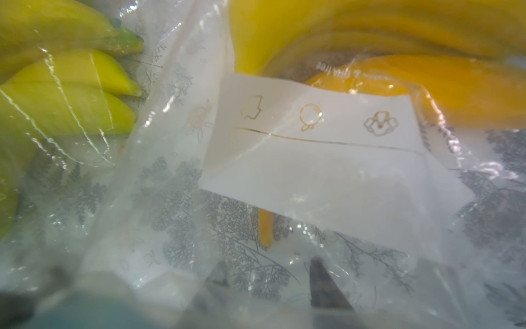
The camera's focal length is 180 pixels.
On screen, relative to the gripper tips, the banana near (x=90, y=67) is higher.
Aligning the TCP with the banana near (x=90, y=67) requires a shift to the left.
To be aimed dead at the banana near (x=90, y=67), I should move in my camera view up.
